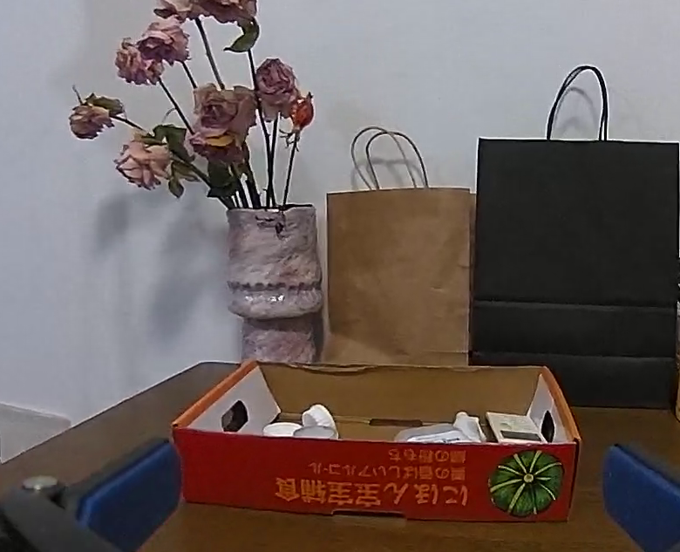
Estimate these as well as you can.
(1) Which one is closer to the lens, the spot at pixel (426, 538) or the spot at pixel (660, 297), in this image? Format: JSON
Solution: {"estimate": "spot at pixel (426, 538)"}
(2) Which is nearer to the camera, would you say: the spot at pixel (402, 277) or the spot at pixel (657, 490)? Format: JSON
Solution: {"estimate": "spot at pixel (657, 490)"}
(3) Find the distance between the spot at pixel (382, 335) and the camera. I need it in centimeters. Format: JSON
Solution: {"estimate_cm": 89}
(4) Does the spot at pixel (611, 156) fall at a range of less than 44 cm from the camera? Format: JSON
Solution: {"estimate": false}
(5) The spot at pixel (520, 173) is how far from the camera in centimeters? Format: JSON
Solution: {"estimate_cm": 77}
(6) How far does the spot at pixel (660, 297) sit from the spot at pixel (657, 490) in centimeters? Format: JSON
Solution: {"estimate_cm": 70}
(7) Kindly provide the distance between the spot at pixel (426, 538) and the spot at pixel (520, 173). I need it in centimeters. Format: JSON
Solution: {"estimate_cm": 47}
